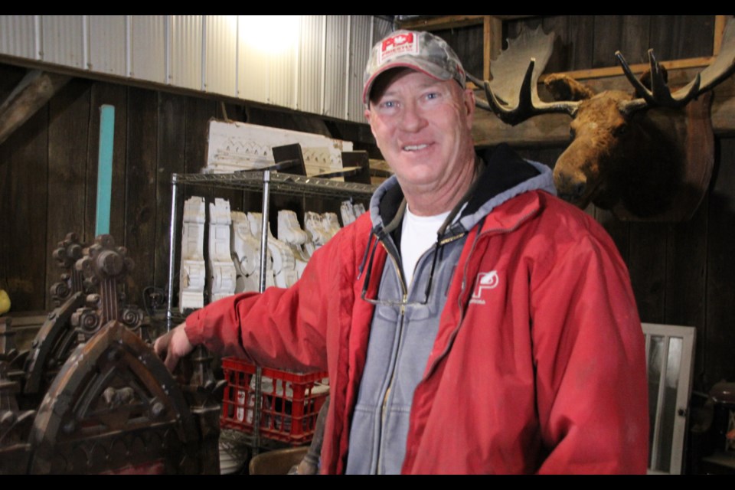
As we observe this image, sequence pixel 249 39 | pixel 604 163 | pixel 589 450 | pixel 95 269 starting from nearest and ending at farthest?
pixel 589 450 < pixel 95 269 < pixel 604 163 < pixel 249 39

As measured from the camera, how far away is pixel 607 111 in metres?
3.17

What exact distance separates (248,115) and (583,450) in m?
3.05

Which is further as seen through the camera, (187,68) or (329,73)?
(329,73)

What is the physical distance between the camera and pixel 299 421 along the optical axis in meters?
3.24

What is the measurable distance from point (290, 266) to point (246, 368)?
24.5 inches

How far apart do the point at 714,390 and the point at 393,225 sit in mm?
2092

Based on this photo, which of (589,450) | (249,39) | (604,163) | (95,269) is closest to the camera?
(589,450)

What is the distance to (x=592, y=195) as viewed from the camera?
10.6ft

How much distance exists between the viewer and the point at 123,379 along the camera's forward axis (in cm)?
151

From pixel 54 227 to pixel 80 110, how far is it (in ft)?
1.80

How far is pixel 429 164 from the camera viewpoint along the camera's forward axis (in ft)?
5.45

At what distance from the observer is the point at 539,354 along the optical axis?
1359 millimetres

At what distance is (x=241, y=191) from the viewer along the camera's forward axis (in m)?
3.91

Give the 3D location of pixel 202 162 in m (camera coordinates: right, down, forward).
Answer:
(-0.89, -0.44, 3.69)

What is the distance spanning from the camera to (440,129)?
1676mm

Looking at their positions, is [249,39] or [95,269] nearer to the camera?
[95,269]

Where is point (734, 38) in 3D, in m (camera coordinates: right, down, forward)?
(1.63, -0.92, 3.05)

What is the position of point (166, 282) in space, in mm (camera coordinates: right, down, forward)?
(-1036, 192, 3533)

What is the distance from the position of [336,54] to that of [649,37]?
1843 millimetres

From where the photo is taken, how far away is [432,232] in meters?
1.70

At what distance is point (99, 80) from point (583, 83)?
7.92 ft

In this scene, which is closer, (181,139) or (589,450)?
(589,450)
